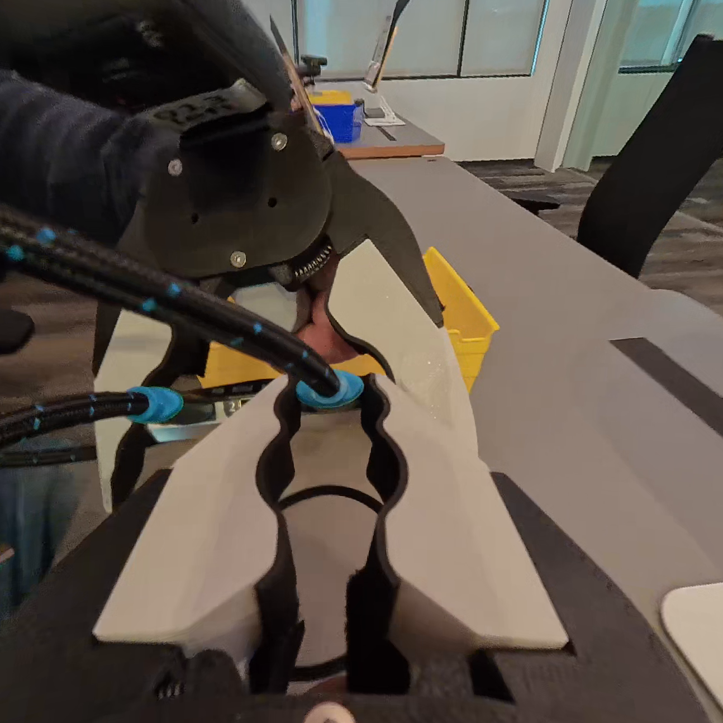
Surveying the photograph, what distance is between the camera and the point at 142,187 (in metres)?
0.272

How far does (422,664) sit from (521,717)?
0.022 m

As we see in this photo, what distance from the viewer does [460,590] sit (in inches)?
2.61

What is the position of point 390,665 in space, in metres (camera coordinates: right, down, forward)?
(0.016, 0.178, 0.239)

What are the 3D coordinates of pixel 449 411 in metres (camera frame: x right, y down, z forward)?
(0.029, 0.019, 0.155)

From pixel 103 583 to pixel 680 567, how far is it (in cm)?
38.1

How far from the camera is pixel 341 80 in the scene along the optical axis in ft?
15.428

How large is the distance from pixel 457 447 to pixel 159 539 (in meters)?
0.064

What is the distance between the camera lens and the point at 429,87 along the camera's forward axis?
4792 mm

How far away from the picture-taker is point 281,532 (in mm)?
74

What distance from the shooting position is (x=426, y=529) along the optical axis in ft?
0.255

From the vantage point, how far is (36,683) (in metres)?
0.048

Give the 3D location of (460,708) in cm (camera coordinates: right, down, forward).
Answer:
(1.1, 4.0, 4.7)

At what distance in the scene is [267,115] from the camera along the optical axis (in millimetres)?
169

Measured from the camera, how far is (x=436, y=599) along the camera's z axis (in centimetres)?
6.4
